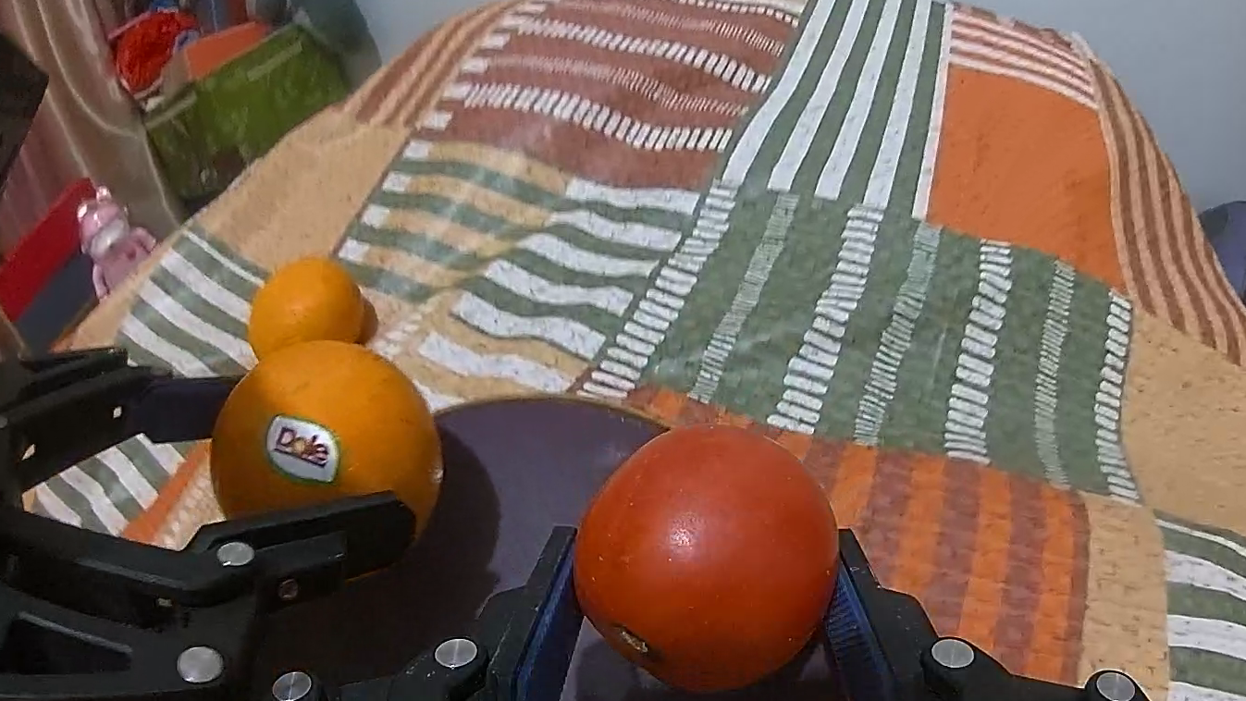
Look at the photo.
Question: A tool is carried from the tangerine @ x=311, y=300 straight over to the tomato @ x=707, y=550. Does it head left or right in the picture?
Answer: right

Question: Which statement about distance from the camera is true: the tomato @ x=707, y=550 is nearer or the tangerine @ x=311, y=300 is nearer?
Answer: the tomato is nearer

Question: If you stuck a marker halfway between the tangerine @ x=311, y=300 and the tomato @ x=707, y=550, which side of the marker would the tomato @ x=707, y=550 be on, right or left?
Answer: right

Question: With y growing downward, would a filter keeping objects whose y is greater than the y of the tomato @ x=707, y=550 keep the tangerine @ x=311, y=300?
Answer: no

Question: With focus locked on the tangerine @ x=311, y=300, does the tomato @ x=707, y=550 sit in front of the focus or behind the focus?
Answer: in front of the focus

